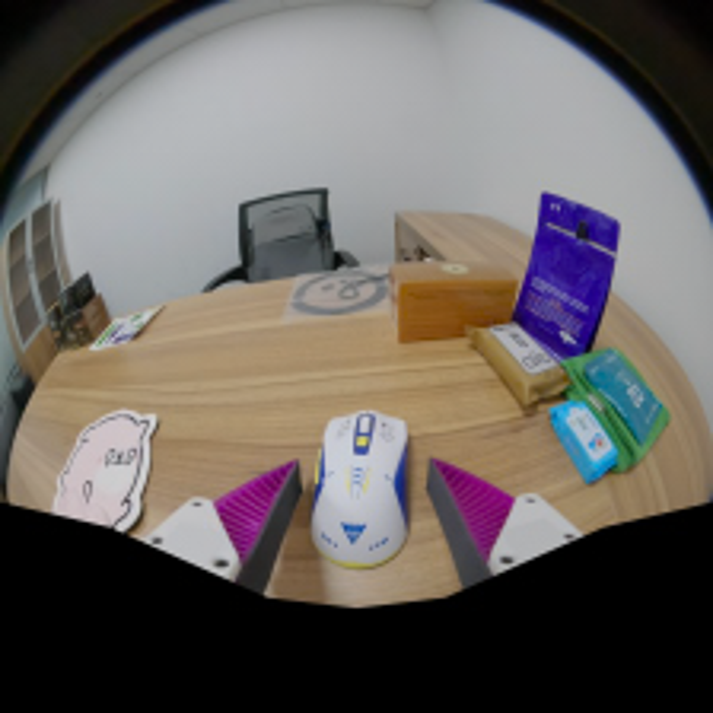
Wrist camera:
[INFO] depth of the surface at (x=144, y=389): 29 cm
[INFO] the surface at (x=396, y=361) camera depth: 30 cm
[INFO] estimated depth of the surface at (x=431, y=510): 17 cm
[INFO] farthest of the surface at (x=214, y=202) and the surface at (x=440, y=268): the surface at (x=214, y=202)
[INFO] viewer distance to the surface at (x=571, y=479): 16 cm
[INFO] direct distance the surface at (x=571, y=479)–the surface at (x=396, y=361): 22 cm
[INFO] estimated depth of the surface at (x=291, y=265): 102 cm
